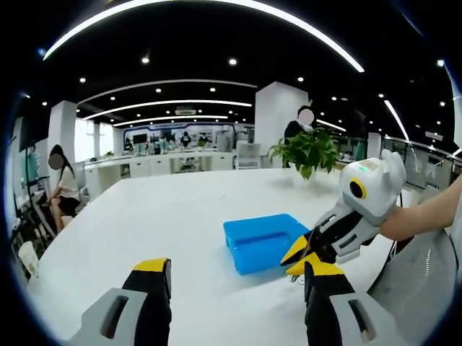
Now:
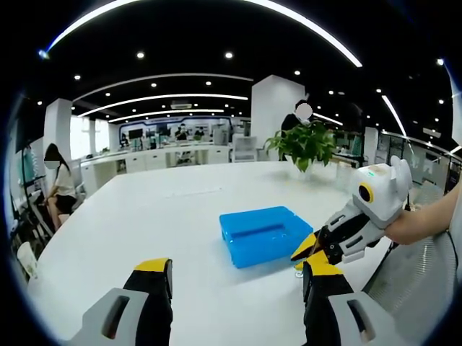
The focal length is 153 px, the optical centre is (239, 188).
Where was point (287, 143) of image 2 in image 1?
[291, 151]
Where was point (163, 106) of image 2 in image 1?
[167, 111]
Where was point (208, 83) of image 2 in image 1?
[212, 89]
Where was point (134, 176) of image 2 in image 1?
[138, 180]
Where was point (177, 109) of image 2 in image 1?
[181, 115]
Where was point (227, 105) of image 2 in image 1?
[231, 112]
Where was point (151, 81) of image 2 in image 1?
[155, 86]
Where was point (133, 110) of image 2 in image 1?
[138, 115]
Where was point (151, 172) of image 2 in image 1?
[155, 177]
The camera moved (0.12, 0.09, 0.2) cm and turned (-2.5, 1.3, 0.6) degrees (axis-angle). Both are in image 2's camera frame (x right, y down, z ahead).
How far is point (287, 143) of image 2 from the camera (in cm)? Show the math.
Same point in image 1: (291, 151)
Lens distortion: small
Without the rotation = (291, 151) rotated by (2.5, -1.3, -0.6) degrees = (287, 144)
Disparity in y = 144 − 143 = 1 px, too small to triangulate
Depth by eye ≈ 75.1 cm
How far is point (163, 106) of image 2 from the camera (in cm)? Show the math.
Same point in image 1: (167, 111)
Lens distortion: too large to triangulate
Depth by eye ≈ 445.8 cm
